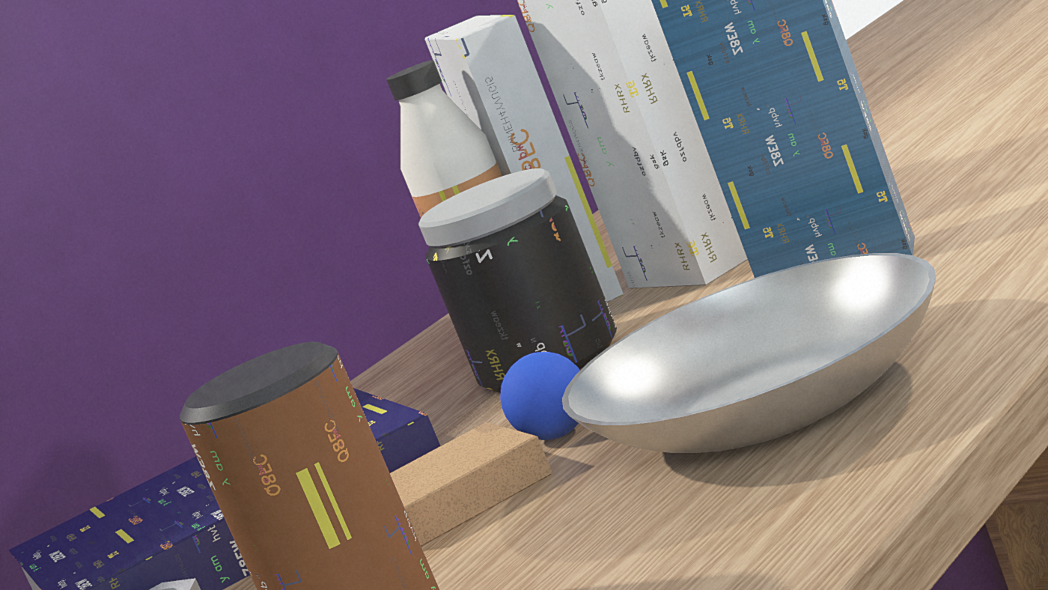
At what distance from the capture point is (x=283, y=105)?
1546 millimetres

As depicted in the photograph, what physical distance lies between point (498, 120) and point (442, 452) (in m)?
0.268

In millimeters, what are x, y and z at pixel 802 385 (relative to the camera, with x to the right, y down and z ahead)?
(112, 37, 779)

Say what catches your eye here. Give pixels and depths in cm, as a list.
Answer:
- bowl (755, 356): 92.0 cm
- box (468, 478): 87.9 cm

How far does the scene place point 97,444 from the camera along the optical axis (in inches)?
54.07

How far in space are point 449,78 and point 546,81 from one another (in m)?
0.621

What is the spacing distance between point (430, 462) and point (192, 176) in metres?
0.614

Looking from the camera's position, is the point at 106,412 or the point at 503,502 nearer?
the point at 503,502

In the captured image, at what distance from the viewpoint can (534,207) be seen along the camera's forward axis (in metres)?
1.025

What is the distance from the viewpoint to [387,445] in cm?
94.9

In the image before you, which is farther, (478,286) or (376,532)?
(478,286)

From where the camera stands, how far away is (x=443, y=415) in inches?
41.74

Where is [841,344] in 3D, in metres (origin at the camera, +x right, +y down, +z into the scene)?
(0.146, 0.023, 0.895)

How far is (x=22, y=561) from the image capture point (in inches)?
38.67

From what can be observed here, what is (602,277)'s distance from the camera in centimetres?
115.2

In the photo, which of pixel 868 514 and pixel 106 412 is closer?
pixel 868 514

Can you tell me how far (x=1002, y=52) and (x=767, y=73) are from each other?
47.1 cm

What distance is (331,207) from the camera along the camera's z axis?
5.154ft
